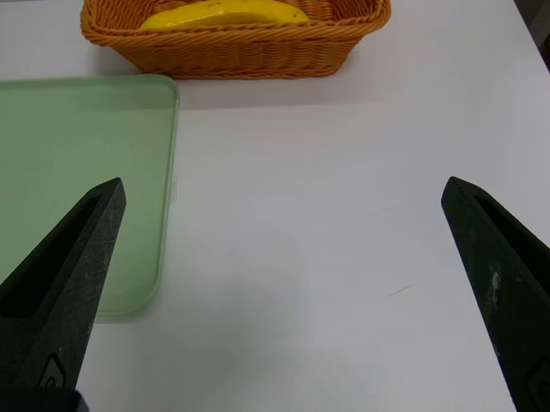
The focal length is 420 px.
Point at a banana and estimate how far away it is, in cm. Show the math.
Position in the image: (230, 9)
Edge pixels: (152, 15), (295, 7)
Span in the image = √((295 - 152)² + (15 - 7)²) = 143 px
Real span ≈ 15.5 cm
Depth = focal length · real span / span in the image = 420 · 15.5 / 143 = 45.5 cm
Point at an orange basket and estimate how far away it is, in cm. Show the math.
Position in the image: (252, 50)
Edge pixels: (81, 27), (381, 27)
Span in the image = 381 - 81 = 300 px
Real span ≈ 27.8 cm
Depth = focal length · real span / span in the image = 420 · 27.8 / 300 = 38.9 cm
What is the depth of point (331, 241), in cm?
36.6
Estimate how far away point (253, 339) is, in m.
0.33
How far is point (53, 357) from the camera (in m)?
0.07
